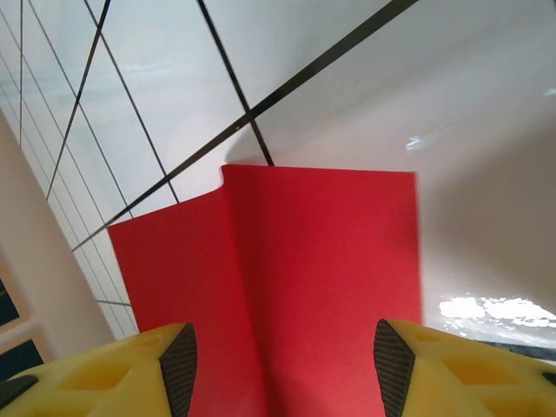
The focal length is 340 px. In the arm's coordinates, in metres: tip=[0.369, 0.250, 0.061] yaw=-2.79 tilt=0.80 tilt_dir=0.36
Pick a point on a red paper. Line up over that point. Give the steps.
Red paper: at (284, 264)
Spot straight below the gripper: (379, 265)
Error right in the image ≈ -0.046 m
Error up in the image ≈ -0.020 m
Image right, in the arm's axes = (cos(yaw), sin(yaw)) = (cos(-2.79), sin(-2.79)) = (-0.939, -0.344)
Image up, in the arm's axes = (-sin(yaw), cos(yaw)) = (0.344, -0.939)
Move = error right × image right + error up × image up = -0.046 × (-0.939, -0.344) + (-0.020) × (0.344, -0.939) = (0.036, 0.035) m
Target = tip + move = (0.369, 0.250) + (0.036, 0.035) = (0.405, 0.285) m
Distance to move = √(0.036² + 0.035²) = 0.050 m
Lined up to begin with (within 0.02 m)? 0.050 ≥ 0.02, so no
